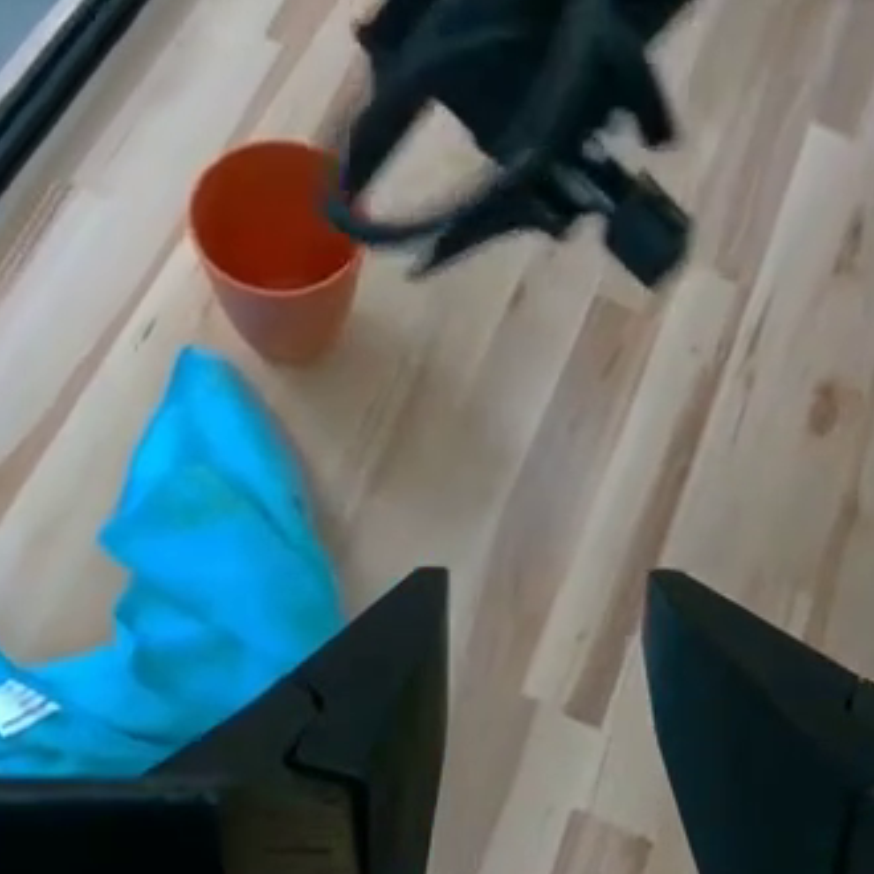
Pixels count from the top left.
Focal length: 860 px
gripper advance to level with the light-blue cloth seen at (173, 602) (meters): 0.24
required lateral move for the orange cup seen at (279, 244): left
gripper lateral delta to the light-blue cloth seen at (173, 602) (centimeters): 15 left
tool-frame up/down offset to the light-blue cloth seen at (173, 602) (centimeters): 13 down
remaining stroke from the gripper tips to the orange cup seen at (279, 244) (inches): 14
